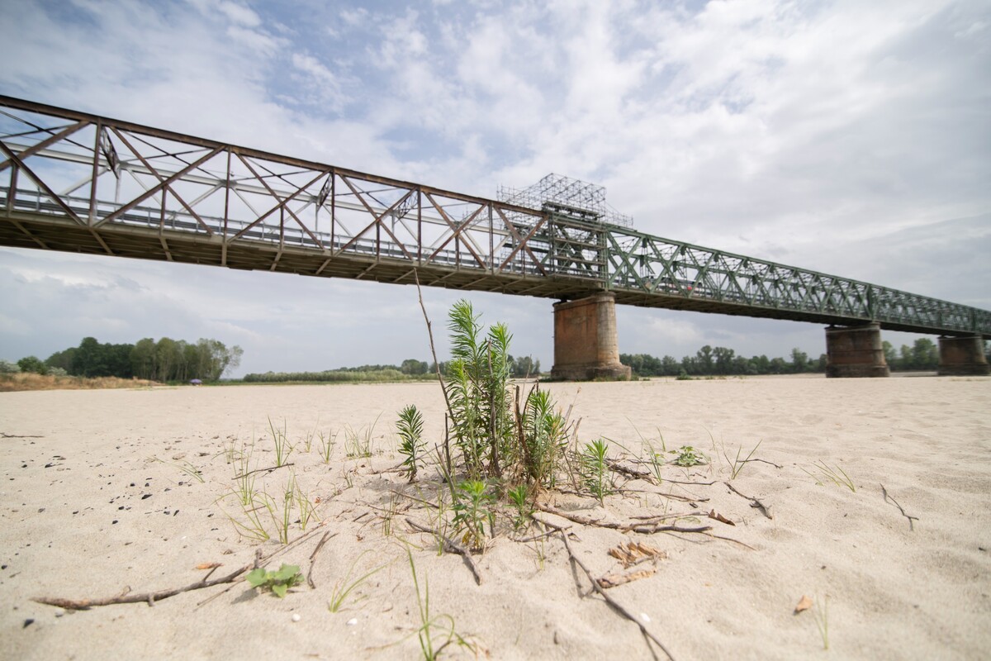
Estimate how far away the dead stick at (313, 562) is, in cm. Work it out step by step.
Edge pixels: (328, 531), (309, 586)
True size ≈ 26.6 cm
Apparent size = √((328 - 309)² + (586 - 531)²) = 58 px
Focal length ≈ 400 px
Depth = focal length × true size / apparent size = 400 × 26.6 / 58 = 183.4 cm
